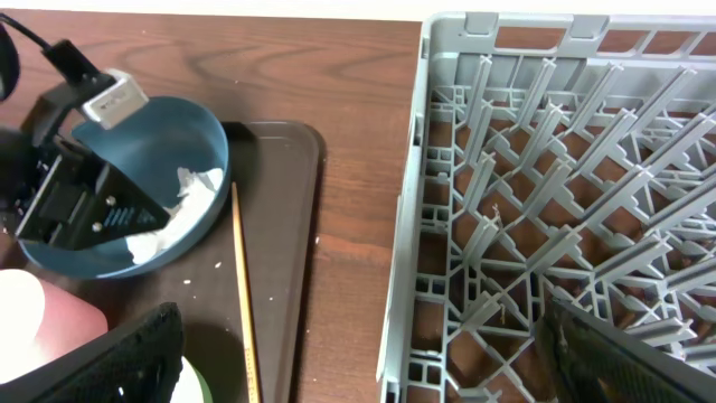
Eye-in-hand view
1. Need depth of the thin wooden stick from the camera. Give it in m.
0.334 meters
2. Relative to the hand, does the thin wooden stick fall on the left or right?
Left
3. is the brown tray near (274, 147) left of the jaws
Yep
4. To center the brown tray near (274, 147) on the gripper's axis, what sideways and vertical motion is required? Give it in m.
0.091 meters to the left / 0.044 meters down
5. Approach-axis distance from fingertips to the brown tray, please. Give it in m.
0.321 meters
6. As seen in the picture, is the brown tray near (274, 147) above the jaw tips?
Yep
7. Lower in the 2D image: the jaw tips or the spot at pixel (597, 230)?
The jaw tips
